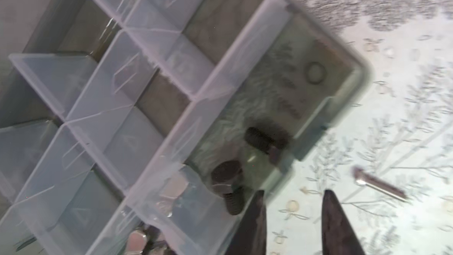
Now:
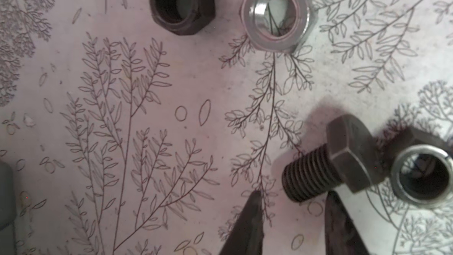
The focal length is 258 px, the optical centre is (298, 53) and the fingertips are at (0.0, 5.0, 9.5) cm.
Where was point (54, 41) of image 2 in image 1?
out of view
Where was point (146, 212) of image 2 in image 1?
[437, 163]
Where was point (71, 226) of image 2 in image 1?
[367, 132]
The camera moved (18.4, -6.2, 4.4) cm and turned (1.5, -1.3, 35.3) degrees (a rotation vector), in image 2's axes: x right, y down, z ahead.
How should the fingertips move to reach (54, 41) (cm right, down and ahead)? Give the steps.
In image 1: out of view, so can't triangulate
Depth by eye ≈ 11.5 cm
Right of the camera = (x − centre x) × depth ÷ focal length = (54 − 298) × 11.5 ÷ 258 = -10.9 cm
Down from the camera = (y − centre y) × depth ÷ focal length = (41 − 53) × 11.5 ÷ 258 = -0.5 cm
From the fingertips = (right, down, depth) − fingertips = (-10.9, -0.5, 11.5) − (0.0, 5.0, 9.5) = (-10.9, -5.5, 2.0) cm
Would closing now pinch that exact spot? no
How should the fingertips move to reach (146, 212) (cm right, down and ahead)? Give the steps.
In image 1: (437, 163)
Lens distortion: small
With the camera's turn undone = (437, 163) rotated by (-1.5, 1.3, -35.3) degrees = (486, 67)
Disparity in x = 486 − 146 = 340 px
Pixels from centre = 486 − 298 = 188 px
Depth = (focal length × move right − pixels from centre × move ahead) ÷ disparity = (258 × 18.4 − 188 × 4.4) ÷ 340 = (4747.2 − 827.2) ÷ 340 = 3920 ÷ 340 = 11.5 cm
Right of the camera ≈ -6.8 cm
Down from the camera ≈ 6.7 cm
From the fingertips = (right, down, depth) − fingertips = (-6.8, 6.7, 11.5) − (0.0, 5.0, 9.5) = (-6.8, 1.7, 2.0) cm
Would closing now pinch that exact spot? no
